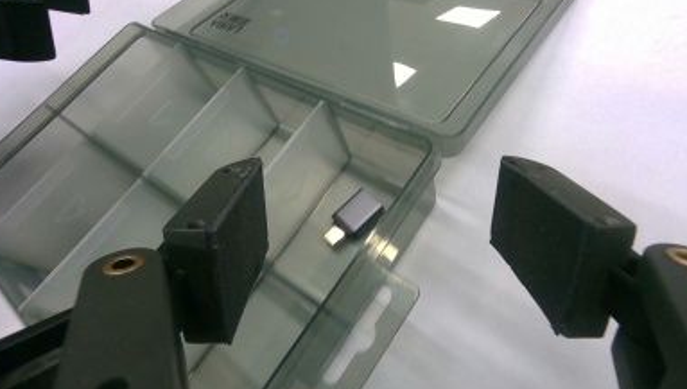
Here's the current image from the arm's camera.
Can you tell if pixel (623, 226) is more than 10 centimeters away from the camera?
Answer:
No
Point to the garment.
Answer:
No garment in view
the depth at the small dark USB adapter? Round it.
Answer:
16 centimeters
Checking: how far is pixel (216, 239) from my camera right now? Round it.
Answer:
7 centimeters
